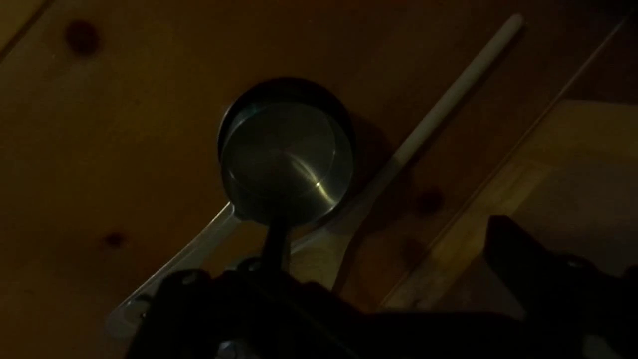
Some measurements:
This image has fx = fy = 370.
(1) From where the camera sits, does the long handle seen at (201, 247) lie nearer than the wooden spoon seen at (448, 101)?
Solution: Yes.
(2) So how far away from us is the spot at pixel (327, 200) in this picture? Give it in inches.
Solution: 8.8
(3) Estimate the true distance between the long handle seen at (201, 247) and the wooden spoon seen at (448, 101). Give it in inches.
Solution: 8.2
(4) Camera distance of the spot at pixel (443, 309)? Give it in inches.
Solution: 10.7
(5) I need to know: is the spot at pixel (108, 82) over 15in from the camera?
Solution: No.
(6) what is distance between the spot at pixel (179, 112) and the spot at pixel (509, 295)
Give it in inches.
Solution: 9.7
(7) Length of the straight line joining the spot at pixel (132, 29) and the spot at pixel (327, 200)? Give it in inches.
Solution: 5.9
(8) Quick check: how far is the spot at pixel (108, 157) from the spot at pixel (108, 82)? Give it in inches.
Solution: 1.7
